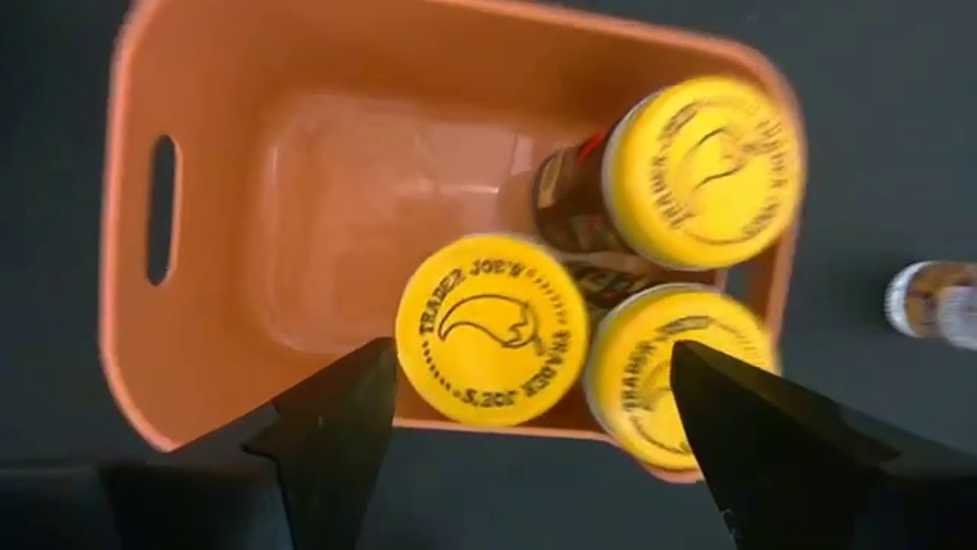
(1) how far r the fingers from the yellow-lidded jar at [677, 312]
Solution: 4.2 centimetres
(2) How far does the hand have to reach forward to get level with the bright yellow lid at [493, 329]?
Solution: 1.6 centimetres
(3) Give the lateral move that would center the gripper on the bright yellow lid at [493, 329].
Solution: Left 1.0 centimetres
